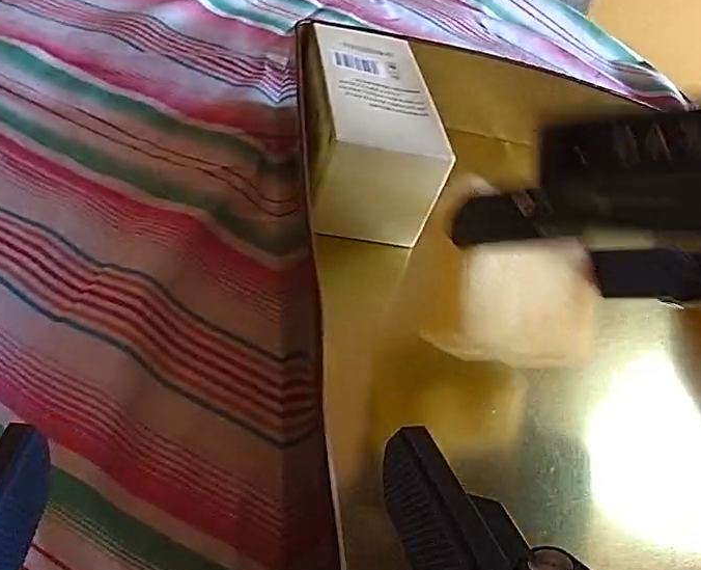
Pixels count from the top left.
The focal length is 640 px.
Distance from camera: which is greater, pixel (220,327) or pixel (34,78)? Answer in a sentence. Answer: I'd go with pixel (34,78).
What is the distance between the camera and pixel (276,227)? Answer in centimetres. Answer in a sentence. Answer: I'd estimate 27.0 centimetres.
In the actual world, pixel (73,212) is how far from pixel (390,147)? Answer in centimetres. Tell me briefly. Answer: 13.1 centimetres
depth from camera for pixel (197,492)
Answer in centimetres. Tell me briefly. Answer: 18.5 centimetres or so.
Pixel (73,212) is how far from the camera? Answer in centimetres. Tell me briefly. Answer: About 24.1 centimetres from the camera.
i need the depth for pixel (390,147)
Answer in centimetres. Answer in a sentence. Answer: It's about 24.3 centimetres away.
